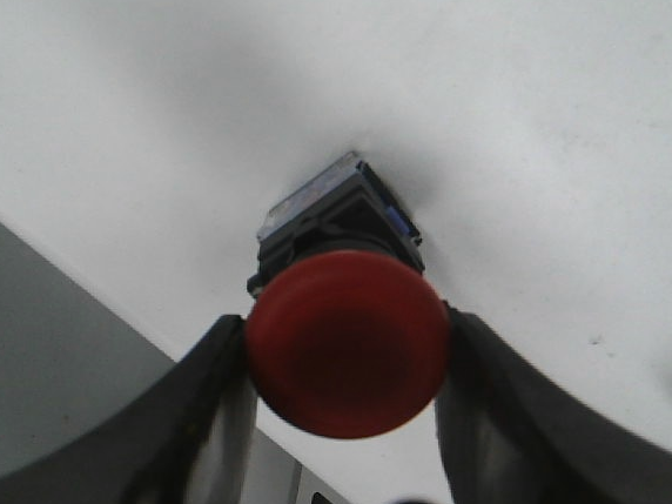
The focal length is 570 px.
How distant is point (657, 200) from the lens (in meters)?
0.179

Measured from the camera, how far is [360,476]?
0.707 ft

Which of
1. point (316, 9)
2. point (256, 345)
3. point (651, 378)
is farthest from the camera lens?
point (651, 378)

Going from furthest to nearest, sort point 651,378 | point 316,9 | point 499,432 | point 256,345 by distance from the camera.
point 651,378 → point 316,9 → point 256,345 → point 499,432

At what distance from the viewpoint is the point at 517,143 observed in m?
0.171

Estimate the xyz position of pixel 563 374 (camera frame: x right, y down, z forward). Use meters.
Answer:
(0.079, 0.042, 0.202)

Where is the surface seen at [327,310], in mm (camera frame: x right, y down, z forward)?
(-2, 11, 105)

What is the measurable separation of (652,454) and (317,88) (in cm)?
12.3

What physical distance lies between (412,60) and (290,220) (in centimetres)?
5.7

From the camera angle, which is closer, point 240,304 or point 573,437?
point 573,437

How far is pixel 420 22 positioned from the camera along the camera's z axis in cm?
15.6

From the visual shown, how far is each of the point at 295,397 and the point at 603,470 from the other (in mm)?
58

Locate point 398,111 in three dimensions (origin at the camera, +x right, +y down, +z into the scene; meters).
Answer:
(0.018, -0.041, 0.166)

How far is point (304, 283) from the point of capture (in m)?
0.104

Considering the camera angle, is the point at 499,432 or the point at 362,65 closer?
the point at 499,432

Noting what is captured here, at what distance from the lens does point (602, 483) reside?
6.3 cm

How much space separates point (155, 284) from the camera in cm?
18.4

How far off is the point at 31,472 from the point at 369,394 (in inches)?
2.34

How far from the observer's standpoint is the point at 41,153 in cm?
16.7

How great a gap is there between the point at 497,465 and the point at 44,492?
62 mm

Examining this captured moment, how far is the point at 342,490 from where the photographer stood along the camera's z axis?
0.716 ft

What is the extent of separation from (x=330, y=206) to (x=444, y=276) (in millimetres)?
61
